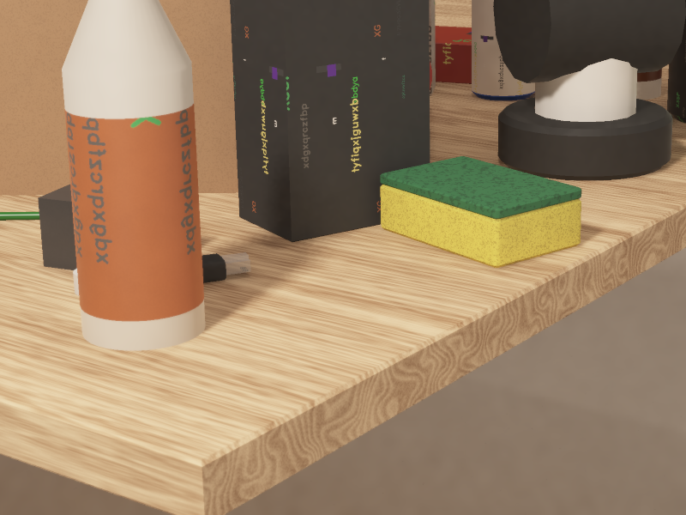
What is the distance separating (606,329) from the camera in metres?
2.81

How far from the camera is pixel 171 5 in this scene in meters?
0.99

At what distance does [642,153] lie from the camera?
3.405 ft

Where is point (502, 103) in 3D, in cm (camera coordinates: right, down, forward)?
(13.0, -12.5, 127.3)

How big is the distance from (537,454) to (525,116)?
1317 millimetres

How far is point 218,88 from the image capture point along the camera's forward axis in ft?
3.31

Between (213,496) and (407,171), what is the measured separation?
1.114 feet

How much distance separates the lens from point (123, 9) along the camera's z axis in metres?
0.72

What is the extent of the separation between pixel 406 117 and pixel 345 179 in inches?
2.15

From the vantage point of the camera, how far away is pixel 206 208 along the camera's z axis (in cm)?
99.6

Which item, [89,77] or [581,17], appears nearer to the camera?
[89,77]

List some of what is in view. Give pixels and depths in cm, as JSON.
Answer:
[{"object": "sponge", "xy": [481, 210], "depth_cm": 86.4}]

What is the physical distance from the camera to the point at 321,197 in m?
0.92

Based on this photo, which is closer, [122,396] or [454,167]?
[122,396]

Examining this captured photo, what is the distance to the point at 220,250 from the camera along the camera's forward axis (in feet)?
2.99

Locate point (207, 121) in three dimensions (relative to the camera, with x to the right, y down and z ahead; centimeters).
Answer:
(-8.7, -8.8, 101.6)

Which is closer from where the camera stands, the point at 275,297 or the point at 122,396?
the point at 122,396

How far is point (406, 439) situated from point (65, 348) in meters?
1.65
